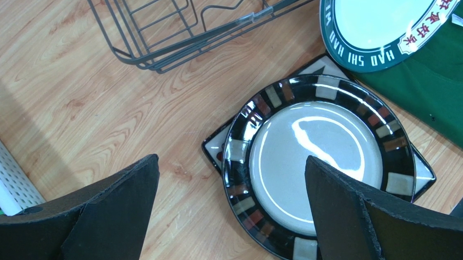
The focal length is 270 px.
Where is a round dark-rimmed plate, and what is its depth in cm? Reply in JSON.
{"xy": [314, 116], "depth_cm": 33.8}
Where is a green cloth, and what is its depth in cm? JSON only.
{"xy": [438, 84], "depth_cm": 32.8}
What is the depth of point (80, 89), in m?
0.376
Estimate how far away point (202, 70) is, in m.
0.374
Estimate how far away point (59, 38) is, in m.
0.391
